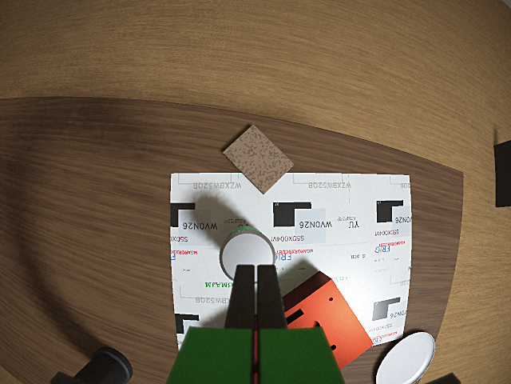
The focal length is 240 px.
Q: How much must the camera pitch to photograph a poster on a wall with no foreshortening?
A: 84 degrees.
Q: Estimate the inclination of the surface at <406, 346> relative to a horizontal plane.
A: 0 degrees.
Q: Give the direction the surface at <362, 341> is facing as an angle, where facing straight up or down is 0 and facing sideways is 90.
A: 0 degrees.
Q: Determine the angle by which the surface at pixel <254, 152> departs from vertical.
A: 90 degrees.
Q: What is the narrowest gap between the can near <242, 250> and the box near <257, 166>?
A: 5.5 cm.
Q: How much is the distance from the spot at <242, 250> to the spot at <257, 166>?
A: 16.3 cm.
